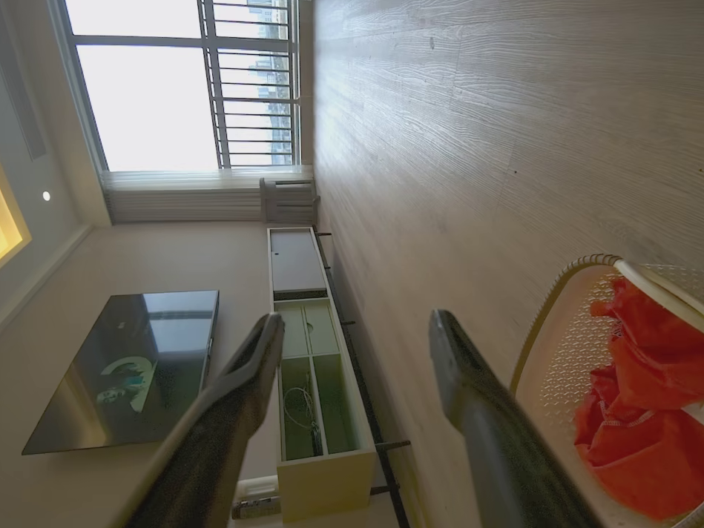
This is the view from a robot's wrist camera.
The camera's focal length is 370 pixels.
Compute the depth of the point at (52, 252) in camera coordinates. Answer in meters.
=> 3.02
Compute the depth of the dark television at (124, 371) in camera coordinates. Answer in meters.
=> 1.88
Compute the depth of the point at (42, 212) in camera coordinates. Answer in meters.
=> 2.95
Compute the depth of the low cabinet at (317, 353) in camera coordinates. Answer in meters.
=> 1.74
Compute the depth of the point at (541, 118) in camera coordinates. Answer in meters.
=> 0.62
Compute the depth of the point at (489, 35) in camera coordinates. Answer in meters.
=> 0.74
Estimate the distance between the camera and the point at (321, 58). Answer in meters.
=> 2.80
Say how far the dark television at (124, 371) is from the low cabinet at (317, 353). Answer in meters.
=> 1.03
